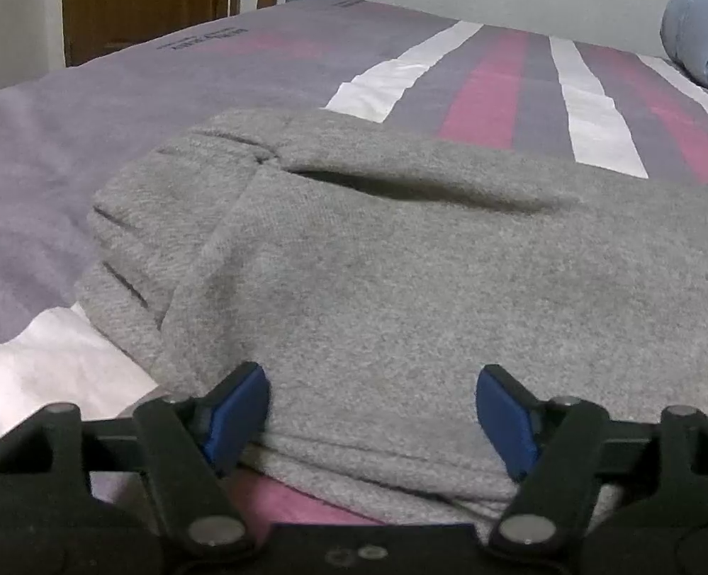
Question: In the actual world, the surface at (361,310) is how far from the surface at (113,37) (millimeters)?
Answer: About 2120 millimeters.

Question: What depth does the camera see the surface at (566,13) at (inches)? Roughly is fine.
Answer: About 55 inches.

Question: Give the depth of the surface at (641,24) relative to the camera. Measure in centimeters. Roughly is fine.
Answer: About 133 centimeters.

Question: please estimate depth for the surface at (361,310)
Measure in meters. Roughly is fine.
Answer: About 0.17 meters.

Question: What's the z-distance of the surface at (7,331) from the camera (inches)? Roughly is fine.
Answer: About 6 inches.

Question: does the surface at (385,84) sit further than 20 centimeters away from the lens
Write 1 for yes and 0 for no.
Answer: 1

